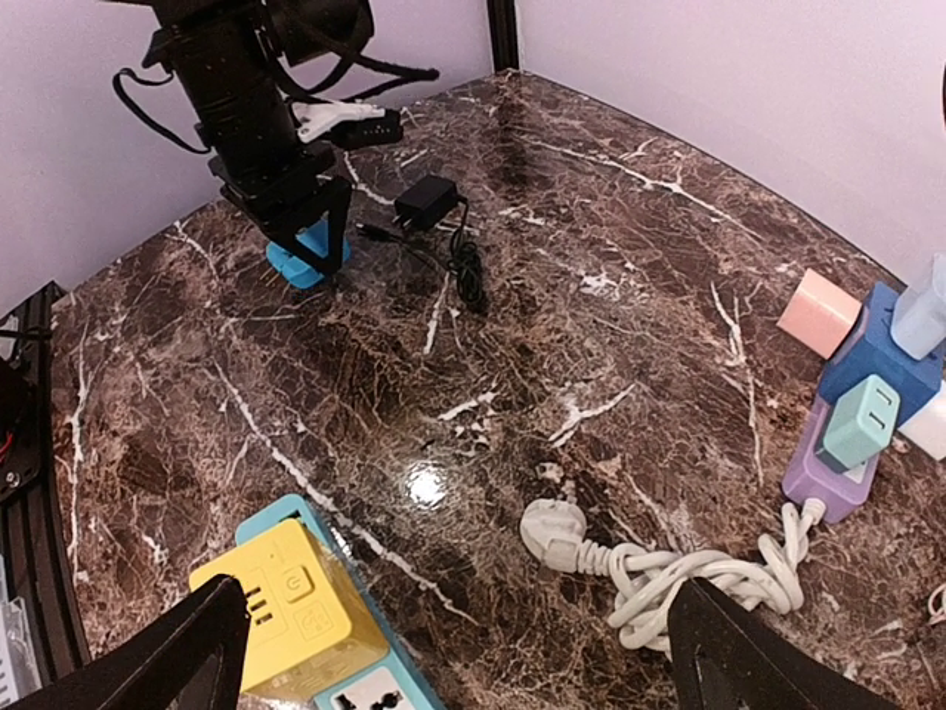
Tap the black adapter near (432,197) on its side farthest from the pink block near (818,312). Does it scoot left or right as the camera sees it? Return JSON. Answer: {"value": "right"}
Under the rule 'ignore the black adapter near (432,197) unless it is the farther of it and the purple power strip near (822,487) from the lens', is the black adapter near (432,197) ignored? Return JSON. Answer: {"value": "no"}
To set a cup down right next to the pink block near (818,312), which side of the image should it go on, right or left? Return JSON. Answer: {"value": "right"}
If a visual-servo error is the black adapter near (432,197)'s pixel position minus the purple power strip near (822,487)'s, does the x part of that error point right or left? Return JSON. Answer: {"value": "left"}
In a left-right flipped copy of this picture, which side would the white plug near (555,530) be on relative to the purple power strip near (822,487), left or right? Return JSON. Answer: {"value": "right"}
